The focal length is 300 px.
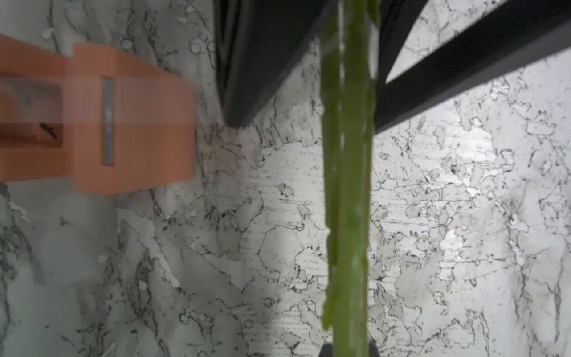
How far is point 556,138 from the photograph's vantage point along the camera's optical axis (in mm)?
132

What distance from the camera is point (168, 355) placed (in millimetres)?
171

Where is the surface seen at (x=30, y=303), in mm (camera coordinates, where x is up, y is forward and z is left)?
(-60, 177, 126)

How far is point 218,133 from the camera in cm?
15.6

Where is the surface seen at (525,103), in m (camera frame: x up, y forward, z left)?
(0.036, 0.133, -0.122)

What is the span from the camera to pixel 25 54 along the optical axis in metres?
0.116

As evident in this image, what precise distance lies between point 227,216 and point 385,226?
0.267 ft

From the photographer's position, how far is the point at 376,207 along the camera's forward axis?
0.148 meters

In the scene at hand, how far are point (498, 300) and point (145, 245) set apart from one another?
188 millimetres

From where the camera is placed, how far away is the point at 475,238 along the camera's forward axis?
14.2 centimetres

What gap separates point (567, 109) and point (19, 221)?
280 mm

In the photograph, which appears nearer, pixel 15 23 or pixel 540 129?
pixel 540 129

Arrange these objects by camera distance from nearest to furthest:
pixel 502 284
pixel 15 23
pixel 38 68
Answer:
pixel 38 68 → pixel 502 284 → pixel 15 23

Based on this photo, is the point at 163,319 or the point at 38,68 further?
the point at 163,319

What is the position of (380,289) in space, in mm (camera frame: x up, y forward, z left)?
(-55, 151, -51)

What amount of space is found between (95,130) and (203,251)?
7.6cm

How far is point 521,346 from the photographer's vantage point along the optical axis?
0.468 feet

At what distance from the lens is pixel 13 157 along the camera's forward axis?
0.115 metres

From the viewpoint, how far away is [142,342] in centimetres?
17.2

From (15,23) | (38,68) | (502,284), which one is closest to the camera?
(38,68)

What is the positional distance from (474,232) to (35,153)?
188 millimetres

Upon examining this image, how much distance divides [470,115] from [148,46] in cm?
15.9

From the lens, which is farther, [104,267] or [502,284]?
[104,267]
